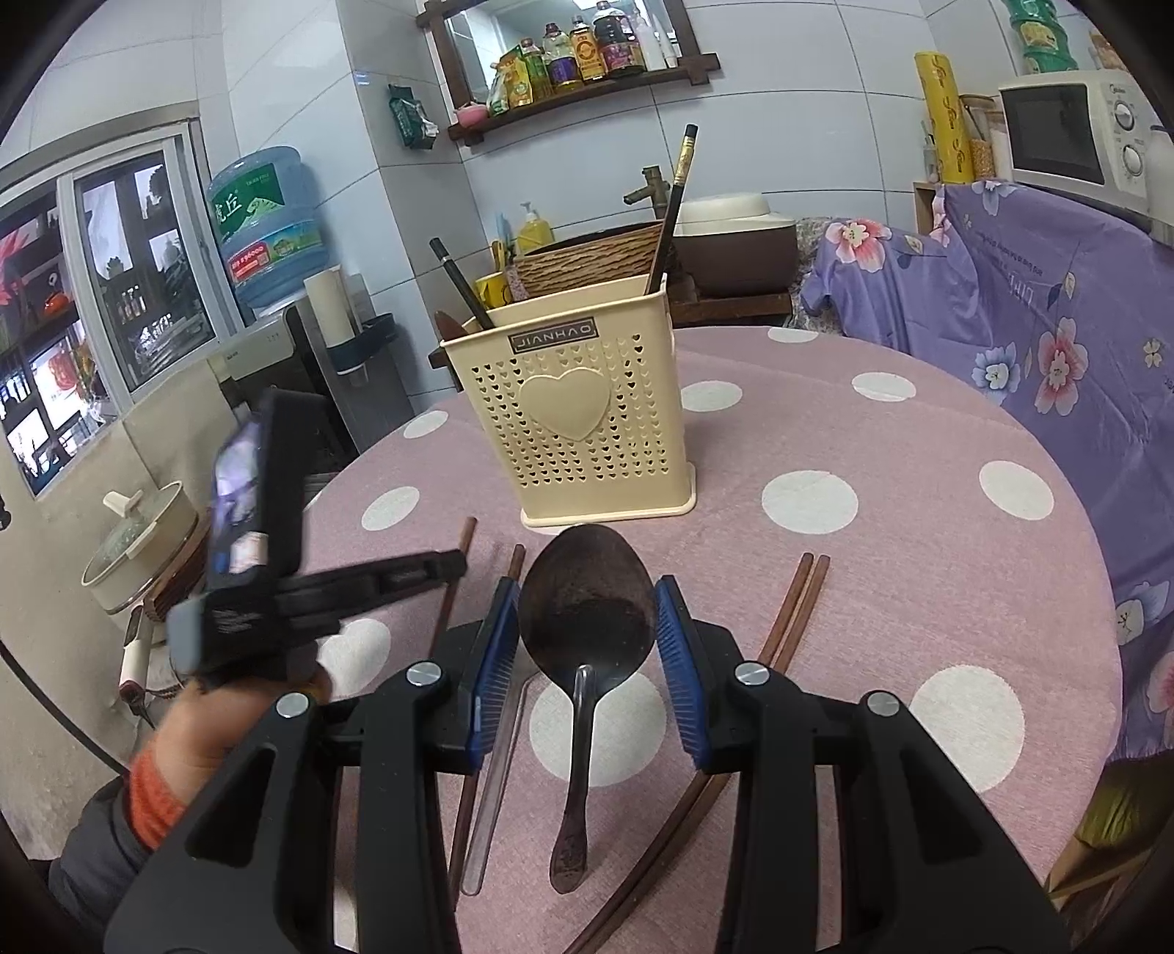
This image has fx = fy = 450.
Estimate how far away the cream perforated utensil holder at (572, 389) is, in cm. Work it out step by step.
Physical size ≈ 12.9 cm
Edges: (482, 422), (680, 392)
Apparent size = √((680 − 482)² + (422 − 392)²) = 200 px
Distance from the camera = focal length × physical size / apparent size = 450 × 12.9 / 200 = 29.0 cm
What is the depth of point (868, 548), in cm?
23.4
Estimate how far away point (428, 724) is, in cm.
6.4
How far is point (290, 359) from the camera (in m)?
0.80
